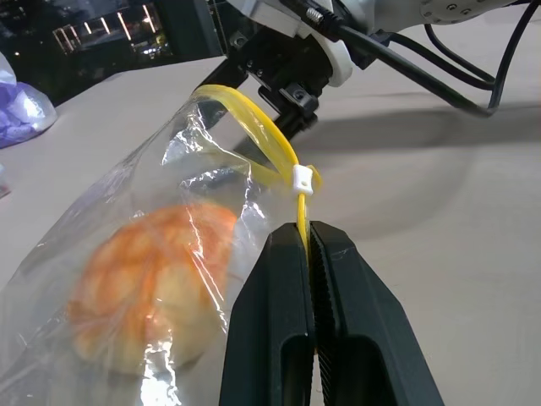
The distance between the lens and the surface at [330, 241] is 3 in.
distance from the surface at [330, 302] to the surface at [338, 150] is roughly 8 in
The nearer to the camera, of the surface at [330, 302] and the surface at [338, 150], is the surface at [330, 302].
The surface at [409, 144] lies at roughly 9 in from the camera.
